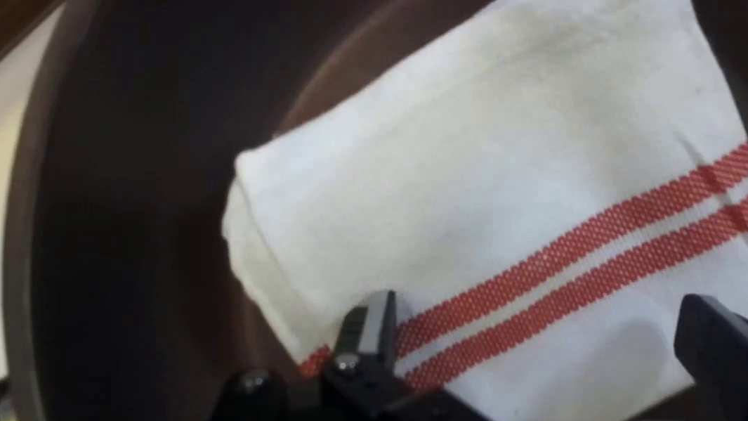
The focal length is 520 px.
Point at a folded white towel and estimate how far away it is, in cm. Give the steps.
Pixel: (492, 183)
Opposite edges: (295, 359), (739, 112)
Size in the image = √((739 - 295)² + (359 - 112)²) = 508 px
Real size ≈ 15.3 cm
Depth = focal length · real size / size in the image = 520 · 15.3 / 508 = 15.7 cm
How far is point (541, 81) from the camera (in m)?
0.152
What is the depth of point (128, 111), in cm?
14.2
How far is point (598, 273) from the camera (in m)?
0.161
